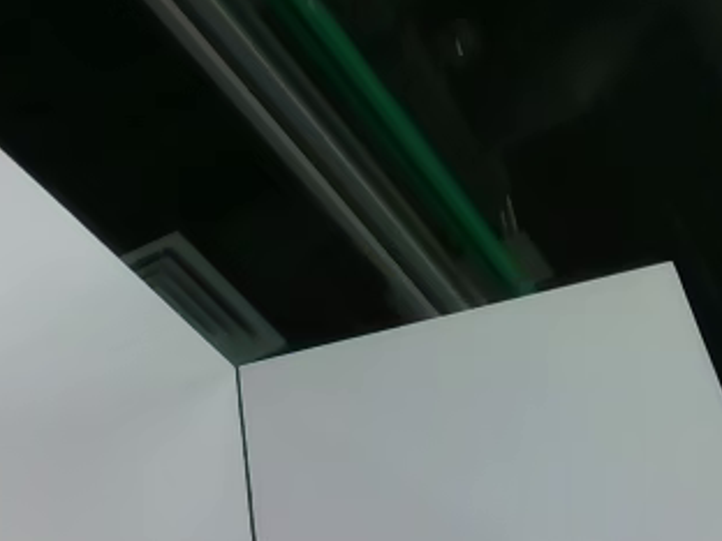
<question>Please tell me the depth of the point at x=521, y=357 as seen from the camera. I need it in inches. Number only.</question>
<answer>48.8</answer>
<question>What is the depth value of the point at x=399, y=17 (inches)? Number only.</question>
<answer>116.2</answer>
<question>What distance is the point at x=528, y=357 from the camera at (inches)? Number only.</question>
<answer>48.7</answer>
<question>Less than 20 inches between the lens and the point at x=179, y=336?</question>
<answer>No.</answer>
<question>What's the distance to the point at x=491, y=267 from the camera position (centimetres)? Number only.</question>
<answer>325.8</answer>
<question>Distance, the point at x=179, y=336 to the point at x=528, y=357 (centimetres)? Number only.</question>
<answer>30.4</answer>
